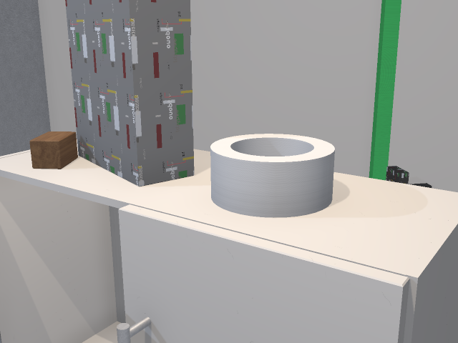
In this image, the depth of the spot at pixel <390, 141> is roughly 351.0 cm.
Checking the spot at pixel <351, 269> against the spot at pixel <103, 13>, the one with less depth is the spot at pixel <351, 269>.
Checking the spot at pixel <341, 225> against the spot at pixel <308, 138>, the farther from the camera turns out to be the spot at pixel <308, 138>.
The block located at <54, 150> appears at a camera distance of 57.8 cm.
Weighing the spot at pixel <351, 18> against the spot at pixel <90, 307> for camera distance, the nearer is the spot at pixel <90, 307>.
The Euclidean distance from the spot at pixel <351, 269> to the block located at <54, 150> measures 36.9 cm.
